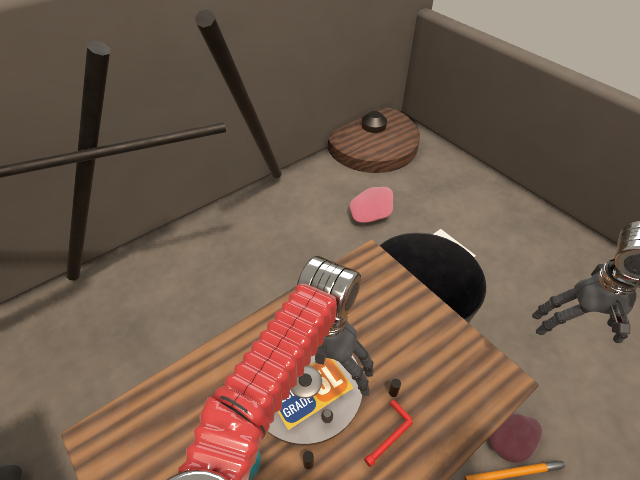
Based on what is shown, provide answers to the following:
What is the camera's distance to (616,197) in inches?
86.23

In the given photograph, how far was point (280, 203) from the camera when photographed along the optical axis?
2524mm

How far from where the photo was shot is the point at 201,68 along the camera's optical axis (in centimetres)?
196.6

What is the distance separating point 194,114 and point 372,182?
3.607 ft

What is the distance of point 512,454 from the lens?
5.293 ft

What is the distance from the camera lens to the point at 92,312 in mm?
2036

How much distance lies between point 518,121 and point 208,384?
2.192m

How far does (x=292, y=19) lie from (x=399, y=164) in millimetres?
1044

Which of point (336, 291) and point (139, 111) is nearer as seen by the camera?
point (336, 291)

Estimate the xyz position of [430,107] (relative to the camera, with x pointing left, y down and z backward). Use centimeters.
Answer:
(-72.5, -86.9, -288.6)

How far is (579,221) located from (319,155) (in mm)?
1548

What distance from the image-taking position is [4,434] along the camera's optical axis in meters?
1.676

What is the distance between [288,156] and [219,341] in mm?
1761

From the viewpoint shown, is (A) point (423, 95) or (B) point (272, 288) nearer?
(B) point (272, 288)

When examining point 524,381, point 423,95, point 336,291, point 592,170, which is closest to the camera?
point 336,291

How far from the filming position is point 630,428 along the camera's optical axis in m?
1.703

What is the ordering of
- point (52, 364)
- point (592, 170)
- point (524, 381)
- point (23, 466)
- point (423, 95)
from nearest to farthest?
point (524, 381) < point (23, 466) < point (52, 364) < point (592, 170) < point (423, 95)

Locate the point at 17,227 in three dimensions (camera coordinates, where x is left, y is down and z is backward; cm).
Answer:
(128.9, -5.3, -187.4)

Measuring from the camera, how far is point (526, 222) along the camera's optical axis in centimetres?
243.3

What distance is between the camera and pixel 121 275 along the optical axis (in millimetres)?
2178

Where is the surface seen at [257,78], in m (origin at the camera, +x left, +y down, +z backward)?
(0.311, -0.803, -2.187)

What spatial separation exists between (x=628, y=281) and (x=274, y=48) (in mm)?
1884
